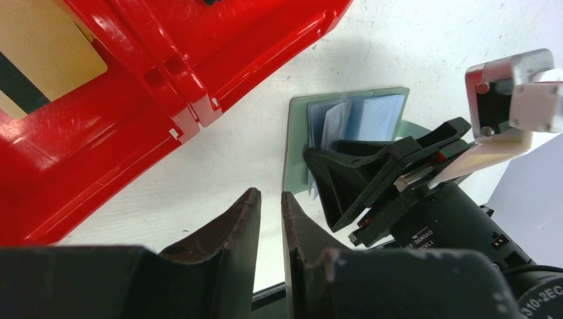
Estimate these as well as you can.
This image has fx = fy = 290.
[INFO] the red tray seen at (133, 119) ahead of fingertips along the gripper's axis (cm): 5.2
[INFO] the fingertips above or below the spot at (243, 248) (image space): above
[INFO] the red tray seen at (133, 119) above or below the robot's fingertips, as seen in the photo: above
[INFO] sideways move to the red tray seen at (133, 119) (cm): 8.8 to the left
